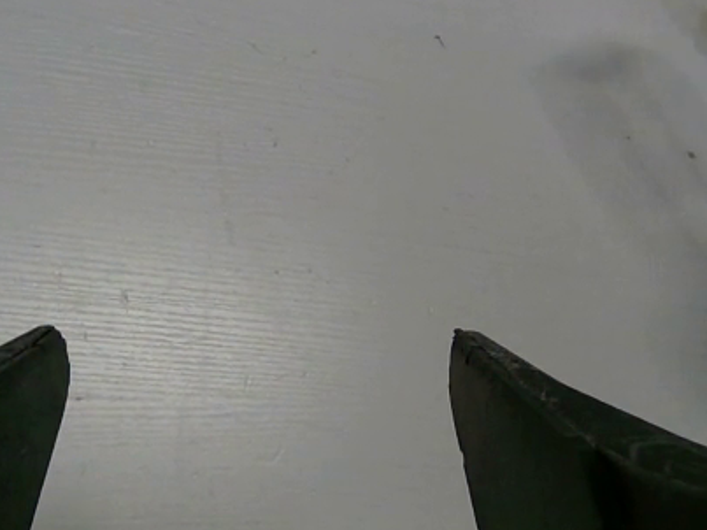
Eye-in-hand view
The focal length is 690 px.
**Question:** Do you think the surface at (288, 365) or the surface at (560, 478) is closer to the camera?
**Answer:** The surface at (560, 478), it seems.

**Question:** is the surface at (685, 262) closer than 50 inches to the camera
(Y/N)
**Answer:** Y

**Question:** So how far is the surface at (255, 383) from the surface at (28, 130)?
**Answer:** I get 6.6 inches.

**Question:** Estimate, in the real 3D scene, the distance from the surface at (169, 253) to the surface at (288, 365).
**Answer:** I'd say 3.2 inches.

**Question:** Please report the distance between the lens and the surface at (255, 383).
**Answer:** 13.3 inches.

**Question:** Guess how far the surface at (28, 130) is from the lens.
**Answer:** About 12.7 inches from the camera.

